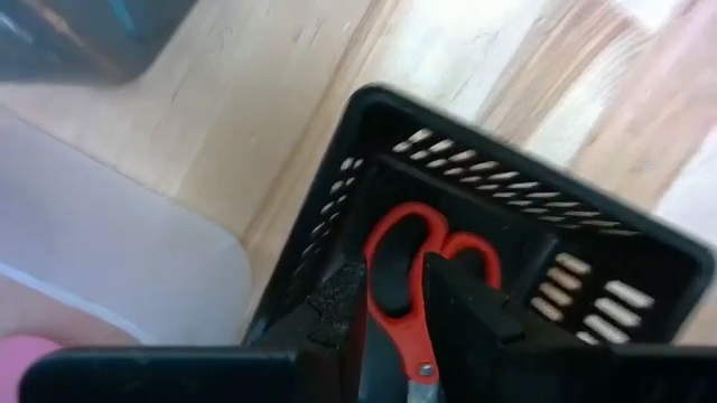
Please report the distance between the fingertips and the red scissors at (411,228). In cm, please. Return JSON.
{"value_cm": 3.8}

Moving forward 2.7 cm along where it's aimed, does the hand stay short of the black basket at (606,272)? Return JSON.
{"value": false}

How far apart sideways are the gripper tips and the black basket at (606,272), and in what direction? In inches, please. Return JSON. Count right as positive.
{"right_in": 2.9}

